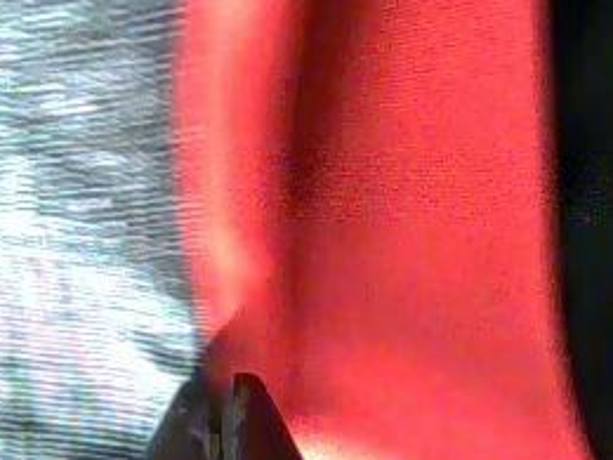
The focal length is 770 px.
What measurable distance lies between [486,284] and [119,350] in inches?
1.95

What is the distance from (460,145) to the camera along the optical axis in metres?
0.090

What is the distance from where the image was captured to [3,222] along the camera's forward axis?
102mm

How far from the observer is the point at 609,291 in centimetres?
9.4

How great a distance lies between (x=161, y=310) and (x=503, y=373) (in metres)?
0.044

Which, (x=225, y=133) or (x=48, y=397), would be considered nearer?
(x=225, y=133)

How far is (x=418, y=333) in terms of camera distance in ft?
0.322

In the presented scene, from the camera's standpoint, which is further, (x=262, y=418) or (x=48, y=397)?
(x=48, y=397)

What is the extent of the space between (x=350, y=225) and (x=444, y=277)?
1.3 cm

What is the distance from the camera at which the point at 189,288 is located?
3.94 inches

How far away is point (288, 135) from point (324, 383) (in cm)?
3.3

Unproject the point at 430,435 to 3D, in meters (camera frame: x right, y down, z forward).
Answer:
(0.015, 0.026, 0.102)

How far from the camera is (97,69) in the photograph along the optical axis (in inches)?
3.70

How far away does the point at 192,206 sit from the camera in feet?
0.315

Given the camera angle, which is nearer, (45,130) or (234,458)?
(234,458)

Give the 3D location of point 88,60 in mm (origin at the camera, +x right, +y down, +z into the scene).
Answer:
(-28, -22, 94)

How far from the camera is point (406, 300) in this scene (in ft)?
0.319

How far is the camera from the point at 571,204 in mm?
92

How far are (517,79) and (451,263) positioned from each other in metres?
0.023

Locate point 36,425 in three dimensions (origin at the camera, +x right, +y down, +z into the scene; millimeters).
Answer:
(-41, 29, 114)

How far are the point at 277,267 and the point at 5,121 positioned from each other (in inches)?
1.60
